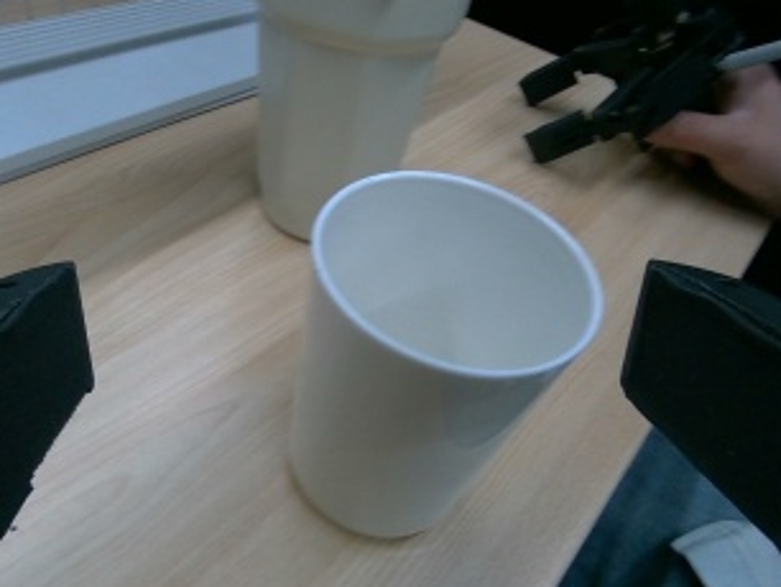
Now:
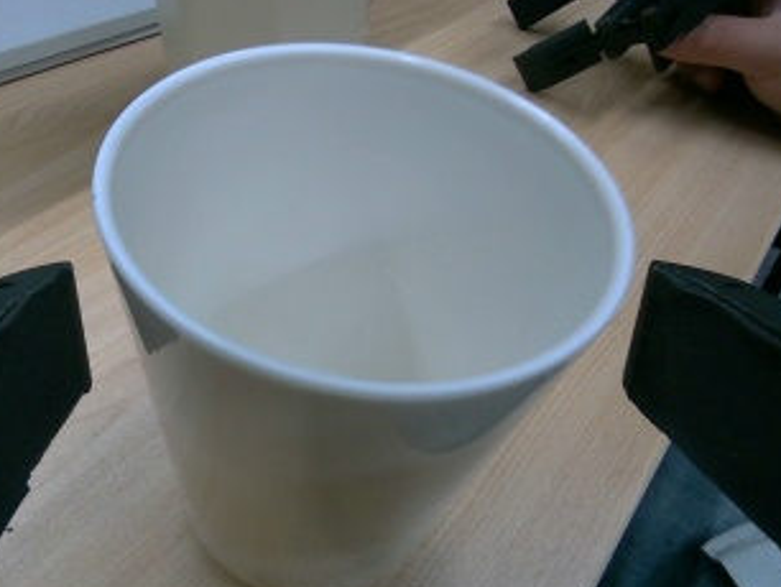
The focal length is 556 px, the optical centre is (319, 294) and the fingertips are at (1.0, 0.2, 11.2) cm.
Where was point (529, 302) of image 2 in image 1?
[541, 332]
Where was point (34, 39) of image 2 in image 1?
[140, 109]
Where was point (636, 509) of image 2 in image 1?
[614, 493]
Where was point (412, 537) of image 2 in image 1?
[451, 498]
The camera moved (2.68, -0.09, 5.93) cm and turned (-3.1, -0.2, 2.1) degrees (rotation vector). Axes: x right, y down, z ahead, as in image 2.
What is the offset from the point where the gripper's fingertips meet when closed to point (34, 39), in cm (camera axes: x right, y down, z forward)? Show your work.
Same point in image 1: (140, 109)
Lens distortion: small
With the camera's turn undone = (140, 109) rotated by (3.1, 0.2, -2.1) degrees = (131, 82)
Shift in x = 131 - 34 = 97 px
Pixels from centre = 131 - 319 = -188 px
Depth = (focal length * move right - pixels from centre * move ahead) / shift = (556 * 2.68 - (-188) * 5.93) / 97 = (1490.08 - (-1114.84)) / 97 = 2604.92 / 97 = 26.9 cm
Right of the camera ≈ -14.0 cm
Down from the camera ≈ -12.4 cm
Offset = (right, down, depth) - fingertips = (-14.0, -12.4, 26.9) - (1.0, 0.2, 11.2) = (-15.0, -12.6, 15.7) cm
Between the fingers? no
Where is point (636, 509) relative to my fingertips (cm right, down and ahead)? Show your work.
Same point in image 1: (614, 493)
Lens distortion: small
With the camera's turn undone = (614, 493) rotated by (3.1, 0.2, -2.1) degrees = (618, 449)
Shift in y = 449 - 509 = -60 px
Pixels from centre = 449 - 294 = 155 px
Depth = (focal length * move down - pixels from centre * move ahead) / shift = (556 * (-0.09) - 155 * 5.93) / (-60) = (-50.04 - 919.15) / (-60) = -969.19 / (-60) = 16.2 cm
Right of the camera = (x - centre x) * depth / focal length = (636 - 319) * 16.2 / 556 = 9.2 cm
Down from the camera = (y - centre y) * depth / focal length = (509 - 294) * 16.2 / 556 = 6.3 cm
Offset = (right, down, depth) - fingertips = (9.2, 6.3, 16.2) - (1.0, 0.2, 11.2) = (8.2, 6.1, 5.0) cm
Between the fingers? no
